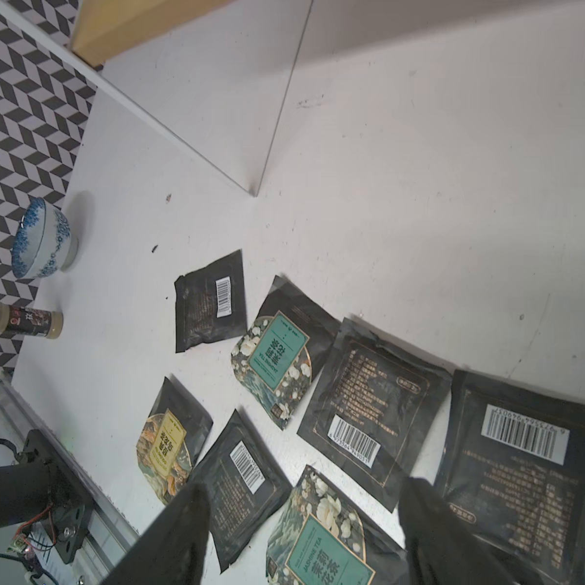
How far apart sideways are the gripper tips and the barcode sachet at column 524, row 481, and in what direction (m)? 0.117 meters right.
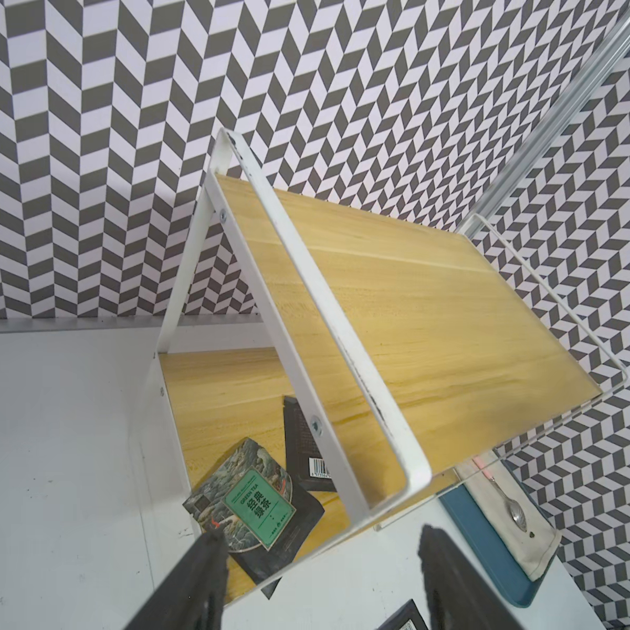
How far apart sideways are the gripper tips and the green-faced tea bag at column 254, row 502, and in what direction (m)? 0.033 meters left.
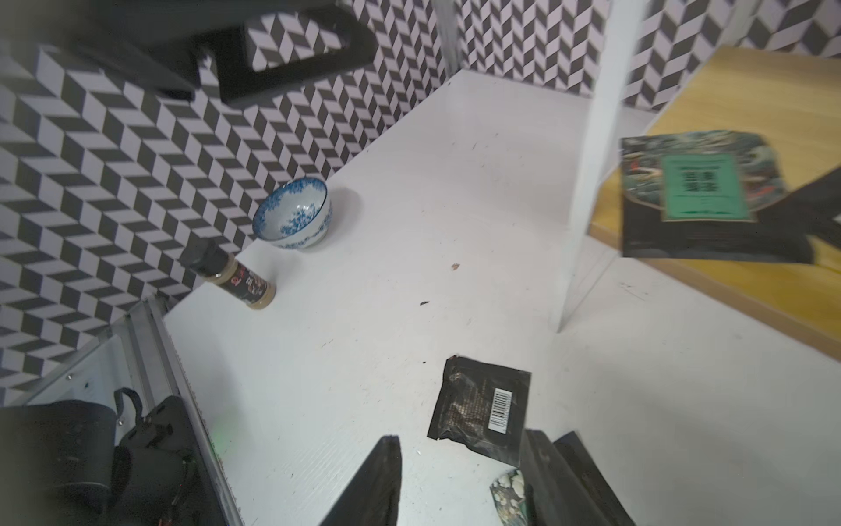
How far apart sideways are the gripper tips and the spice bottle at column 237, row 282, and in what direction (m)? 0.253 meters left.
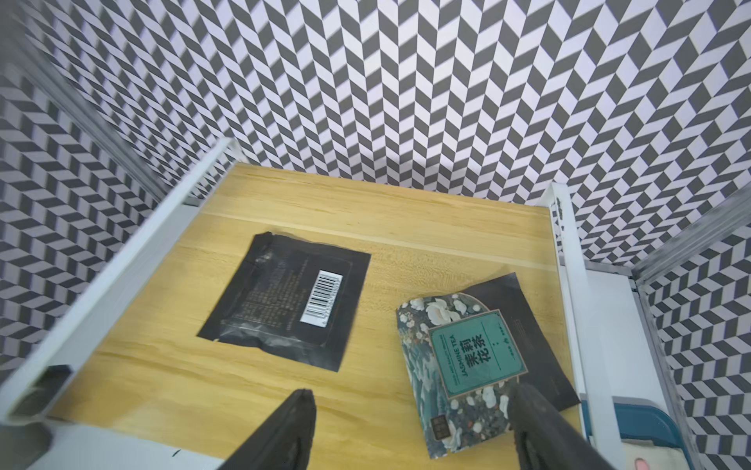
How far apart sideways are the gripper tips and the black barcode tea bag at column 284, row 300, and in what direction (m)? 0.073 meters left.
